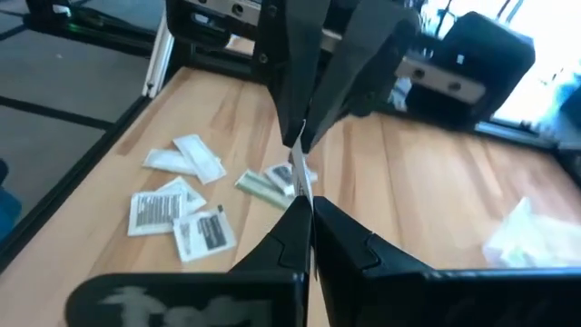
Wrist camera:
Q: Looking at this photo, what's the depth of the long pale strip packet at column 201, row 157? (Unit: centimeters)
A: ~38.3 cm
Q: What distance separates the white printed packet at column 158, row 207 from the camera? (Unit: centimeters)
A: ~31.5 cm
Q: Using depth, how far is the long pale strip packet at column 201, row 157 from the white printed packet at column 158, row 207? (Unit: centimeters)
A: ~9.1 cm
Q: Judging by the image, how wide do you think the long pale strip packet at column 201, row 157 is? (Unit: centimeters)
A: ~3.3 cm
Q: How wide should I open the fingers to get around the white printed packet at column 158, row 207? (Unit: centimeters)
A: ~5.4 cm
